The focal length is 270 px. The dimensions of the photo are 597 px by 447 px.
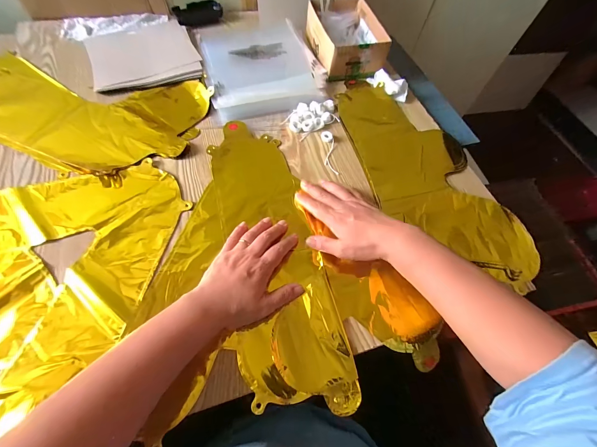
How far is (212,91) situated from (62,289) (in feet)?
1.29

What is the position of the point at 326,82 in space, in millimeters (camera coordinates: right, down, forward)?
(59, -294, 562)

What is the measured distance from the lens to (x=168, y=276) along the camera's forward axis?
13.73 inches

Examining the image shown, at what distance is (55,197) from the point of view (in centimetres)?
39.9

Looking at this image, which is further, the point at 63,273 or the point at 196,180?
the point at 196,180

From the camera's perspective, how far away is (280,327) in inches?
12.55

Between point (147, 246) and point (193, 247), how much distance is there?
0.06 metres

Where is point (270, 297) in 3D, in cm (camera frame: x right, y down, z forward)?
(-3.4, 8.8, 31.9)

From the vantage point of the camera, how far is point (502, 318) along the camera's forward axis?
0.26m

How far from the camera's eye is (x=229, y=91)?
1.697ft

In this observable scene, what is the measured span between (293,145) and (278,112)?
0.299 feet

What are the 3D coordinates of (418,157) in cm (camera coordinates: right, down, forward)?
(21.0, -11.6, 47.3)

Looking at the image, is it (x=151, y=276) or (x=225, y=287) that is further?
(x=151, y=276)

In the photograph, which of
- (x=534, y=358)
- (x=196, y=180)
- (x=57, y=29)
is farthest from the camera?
(x=57, y=29)

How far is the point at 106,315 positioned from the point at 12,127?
1.297ft

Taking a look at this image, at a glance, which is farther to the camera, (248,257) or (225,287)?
(248,257)

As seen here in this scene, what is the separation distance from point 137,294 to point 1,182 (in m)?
0.29

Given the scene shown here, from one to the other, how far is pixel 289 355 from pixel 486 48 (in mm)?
1568

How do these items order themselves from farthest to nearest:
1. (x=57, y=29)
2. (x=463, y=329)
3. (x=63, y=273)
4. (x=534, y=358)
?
(x=57, y=29), (x=63, y=273), (x=463, y=329), (x=534, y=358)

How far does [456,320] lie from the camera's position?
0.29m

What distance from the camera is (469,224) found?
41.5cm

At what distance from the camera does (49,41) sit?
0.57 m

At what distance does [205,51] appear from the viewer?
22.60 inches
